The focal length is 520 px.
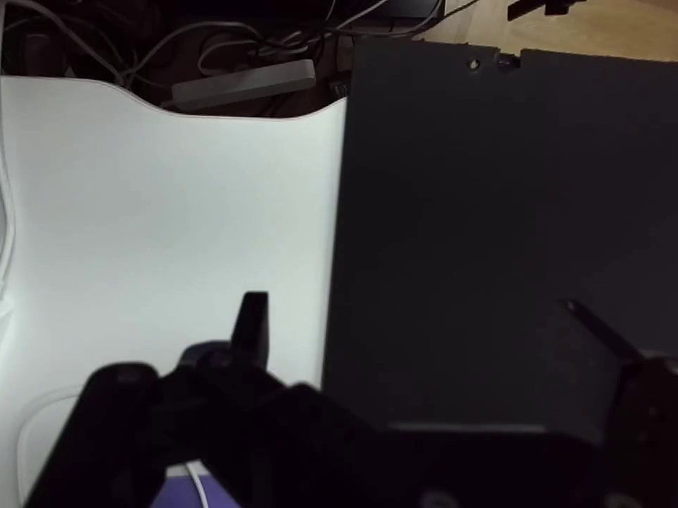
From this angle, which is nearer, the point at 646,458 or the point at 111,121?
the point at 646,458

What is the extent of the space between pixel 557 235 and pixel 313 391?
52.6cm

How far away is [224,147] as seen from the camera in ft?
1.70

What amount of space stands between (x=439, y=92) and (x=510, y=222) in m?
0.15

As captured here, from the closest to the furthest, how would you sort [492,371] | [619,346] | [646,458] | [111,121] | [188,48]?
[646,458]
[619,346]
[111,121]
[492,371]
[188,48]

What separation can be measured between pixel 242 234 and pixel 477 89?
279 millimetres

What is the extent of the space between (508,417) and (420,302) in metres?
0.18

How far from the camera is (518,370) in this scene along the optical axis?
23.59 inches

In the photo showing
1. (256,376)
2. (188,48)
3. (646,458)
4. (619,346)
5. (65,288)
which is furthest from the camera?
(188,48)

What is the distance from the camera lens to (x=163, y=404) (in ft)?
0.35

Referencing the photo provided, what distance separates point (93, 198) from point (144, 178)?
0.06m

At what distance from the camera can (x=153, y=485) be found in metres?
0.11

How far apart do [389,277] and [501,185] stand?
0.15m

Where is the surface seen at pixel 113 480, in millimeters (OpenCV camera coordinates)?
(-35, 35, 78)

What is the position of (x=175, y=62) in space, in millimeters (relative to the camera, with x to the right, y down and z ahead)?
(-388, -455, 1212)

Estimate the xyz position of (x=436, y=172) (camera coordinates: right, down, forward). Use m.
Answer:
(0.099, -0.084, 0.540)

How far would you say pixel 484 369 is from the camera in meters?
0.60

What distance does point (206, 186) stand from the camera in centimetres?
52.5

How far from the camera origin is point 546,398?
24.03 inches

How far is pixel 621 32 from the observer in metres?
1.40

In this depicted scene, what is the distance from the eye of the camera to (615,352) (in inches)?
5.13

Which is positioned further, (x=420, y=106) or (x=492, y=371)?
(x=492, y=371)

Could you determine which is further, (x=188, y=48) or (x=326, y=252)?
(x=188, y=48)
